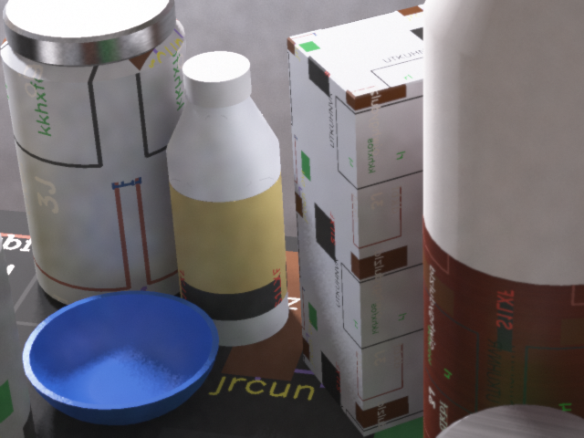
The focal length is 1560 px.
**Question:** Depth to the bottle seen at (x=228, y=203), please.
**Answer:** 70.3 cm.

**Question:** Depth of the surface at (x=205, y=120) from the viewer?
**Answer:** 69.4 cm.

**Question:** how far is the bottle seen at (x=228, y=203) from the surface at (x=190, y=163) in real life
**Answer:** 2.5 cm.

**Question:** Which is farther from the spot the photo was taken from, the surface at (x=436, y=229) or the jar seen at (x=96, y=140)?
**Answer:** The jar seen at (x=96, y=140).

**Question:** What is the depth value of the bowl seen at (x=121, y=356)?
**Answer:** 73.7 cm.

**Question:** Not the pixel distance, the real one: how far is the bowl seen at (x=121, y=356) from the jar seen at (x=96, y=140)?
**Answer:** 10.4 cm.

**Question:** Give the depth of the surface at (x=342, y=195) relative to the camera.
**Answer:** 63.3 cm.

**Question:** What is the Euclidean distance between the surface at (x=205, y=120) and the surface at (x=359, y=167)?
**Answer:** 10.7 cm.

